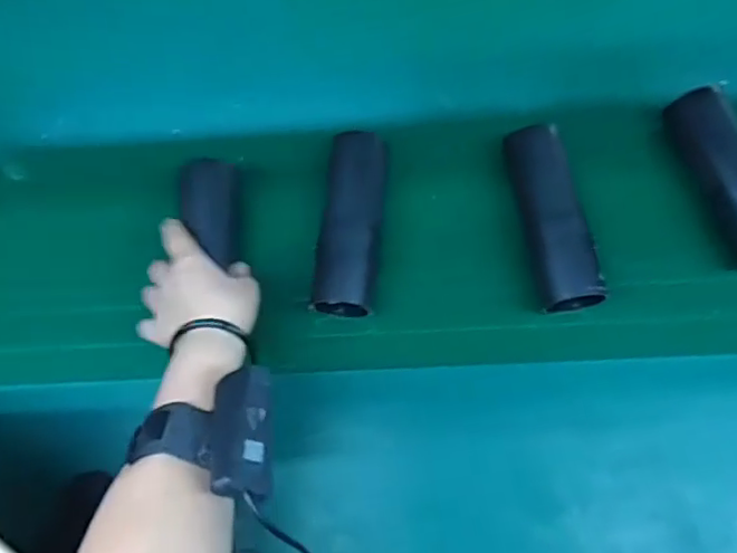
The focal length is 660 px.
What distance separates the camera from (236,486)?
351mm

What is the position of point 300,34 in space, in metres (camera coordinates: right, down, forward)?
(-0.110, -0.389, 1.017)

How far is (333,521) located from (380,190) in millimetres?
281

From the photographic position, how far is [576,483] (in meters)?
0.548

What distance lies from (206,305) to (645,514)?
37.8 cm

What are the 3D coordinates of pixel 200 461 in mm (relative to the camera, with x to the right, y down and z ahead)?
(-95, 102, 374)

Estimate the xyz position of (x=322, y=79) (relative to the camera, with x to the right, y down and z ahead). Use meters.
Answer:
(-0.079, -0.326, 1.057)

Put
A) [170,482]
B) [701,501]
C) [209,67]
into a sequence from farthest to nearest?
[209,67]
[701,501]
[170,482]

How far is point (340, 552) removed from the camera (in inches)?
21.02

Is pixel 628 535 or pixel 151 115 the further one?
pixel 151 115

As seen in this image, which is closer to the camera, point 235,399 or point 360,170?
point 235,399

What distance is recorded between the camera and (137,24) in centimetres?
93.6

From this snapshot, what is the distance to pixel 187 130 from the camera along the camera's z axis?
3.257 ft

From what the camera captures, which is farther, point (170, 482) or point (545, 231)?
point (545, 231)

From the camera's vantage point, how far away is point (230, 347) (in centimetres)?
45.1

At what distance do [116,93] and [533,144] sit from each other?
62.7 centimetres

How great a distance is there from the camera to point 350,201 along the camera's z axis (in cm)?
56.5

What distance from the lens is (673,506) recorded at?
1.750ft

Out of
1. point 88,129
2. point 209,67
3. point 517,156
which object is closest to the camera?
point 517,156

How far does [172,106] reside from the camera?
965 mm

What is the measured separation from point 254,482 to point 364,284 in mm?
239

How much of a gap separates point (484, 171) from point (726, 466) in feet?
1.020

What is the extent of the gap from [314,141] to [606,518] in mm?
478
